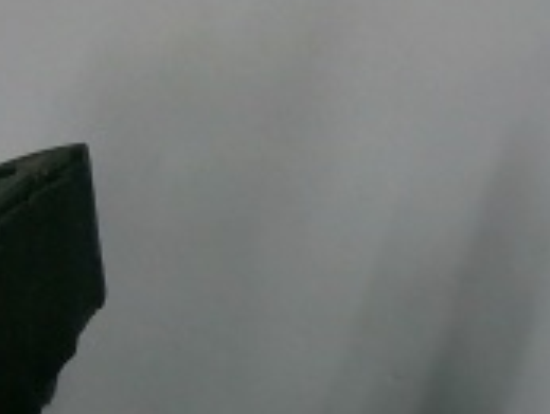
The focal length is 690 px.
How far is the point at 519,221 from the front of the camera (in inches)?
6.72

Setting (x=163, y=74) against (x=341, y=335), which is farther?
(x=163, y=74)

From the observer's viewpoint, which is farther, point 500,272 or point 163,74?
point 163,74

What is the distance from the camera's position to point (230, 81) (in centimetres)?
18.8

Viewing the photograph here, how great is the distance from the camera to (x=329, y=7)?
0.627 feet

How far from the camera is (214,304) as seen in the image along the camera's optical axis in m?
0.17

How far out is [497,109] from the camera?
0.18m

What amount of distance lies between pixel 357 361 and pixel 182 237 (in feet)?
0.17

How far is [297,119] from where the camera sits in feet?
0.60

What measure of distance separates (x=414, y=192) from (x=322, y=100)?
3.5 cm

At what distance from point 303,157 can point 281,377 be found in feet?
0.18

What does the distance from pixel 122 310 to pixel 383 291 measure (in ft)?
0.21

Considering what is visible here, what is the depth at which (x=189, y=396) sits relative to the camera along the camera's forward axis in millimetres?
168

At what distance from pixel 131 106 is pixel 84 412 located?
0.08m

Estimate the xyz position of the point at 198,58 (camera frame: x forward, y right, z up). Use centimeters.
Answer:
(19.0, -2.0, 4.1)

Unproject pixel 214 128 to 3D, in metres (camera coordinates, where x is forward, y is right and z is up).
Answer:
(0.185, -0.015, 0.021)

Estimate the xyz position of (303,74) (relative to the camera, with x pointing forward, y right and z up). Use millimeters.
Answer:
(186, 8, 36)

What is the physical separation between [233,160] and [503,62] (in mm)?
78

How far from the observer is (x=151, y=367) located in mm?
171

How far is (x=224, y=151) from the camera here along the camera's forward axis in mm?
183
